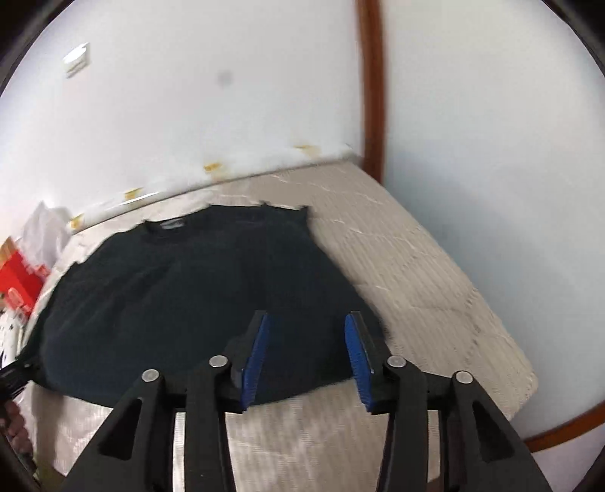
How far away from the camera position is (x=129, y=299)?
10.62 inches

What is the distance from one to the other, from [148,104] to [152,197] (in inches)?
9.74

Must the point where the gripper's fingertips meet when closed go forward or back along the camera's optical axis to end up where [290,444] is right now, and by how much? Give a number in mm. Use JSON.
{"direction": "forward", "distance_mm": 25}

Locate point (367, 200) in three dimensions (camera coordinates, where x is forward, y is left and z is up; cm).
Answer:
(44.0, -11.9, 11.0)

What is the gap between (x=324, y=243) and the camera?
350mm

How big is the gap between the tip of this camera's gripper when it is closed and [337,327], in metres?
0.112

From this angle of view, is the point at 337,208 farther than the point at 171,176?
No

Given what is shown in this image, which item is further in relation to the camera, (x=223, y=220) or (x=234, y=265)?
(x=223, y=220)

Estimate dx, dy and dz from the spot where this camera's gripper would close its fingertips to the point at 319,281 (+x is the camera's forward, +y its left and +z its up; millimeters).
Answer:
(148, -14, 7)

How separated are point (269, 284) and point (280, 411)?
15.2 centimetres

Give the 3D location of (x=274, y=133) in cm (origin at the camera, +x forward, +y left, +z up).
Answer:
(53.8, 8.2, 31.6)

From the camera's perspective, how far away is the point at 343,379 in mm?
200

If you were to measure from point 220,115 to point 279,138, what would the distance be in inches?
6.57

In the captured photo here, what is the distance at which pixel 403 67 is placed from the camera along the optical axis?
400 millimetres

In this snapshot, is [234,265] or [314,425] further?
[234,265]

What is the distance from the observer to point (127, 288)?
0.951 feet

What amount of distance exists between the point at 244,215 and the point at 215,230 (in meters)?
0.058

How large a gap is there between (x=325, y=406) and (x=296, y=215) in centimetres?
28.4

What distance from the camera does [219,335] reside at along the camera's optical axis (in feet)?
0.780

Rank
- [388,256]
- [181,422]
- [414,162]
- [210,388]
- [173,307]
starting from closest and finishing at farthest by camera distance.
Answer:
[210,388], [181,422], [173,307], [388,256], [414,162]

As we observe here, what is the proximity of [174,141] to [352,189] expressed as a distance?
45.4 cm

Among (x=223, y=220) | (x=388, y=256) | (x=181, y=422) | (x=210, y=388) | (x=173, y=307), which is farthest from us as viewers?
(x=223, y=220)

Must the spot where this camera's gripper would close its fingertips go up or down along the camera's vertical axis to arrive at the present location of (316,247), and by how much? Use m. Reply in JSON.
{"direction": "up", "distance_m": 0.050}

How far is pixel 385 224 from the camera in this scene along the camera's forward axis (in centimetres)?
38.2

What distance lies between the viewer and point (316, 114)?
0.533m

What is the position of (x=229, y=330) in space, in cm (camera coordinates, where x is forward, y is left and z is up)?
(24.3, 8.6, -8.1)

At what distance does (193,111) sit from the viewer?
44.1cm
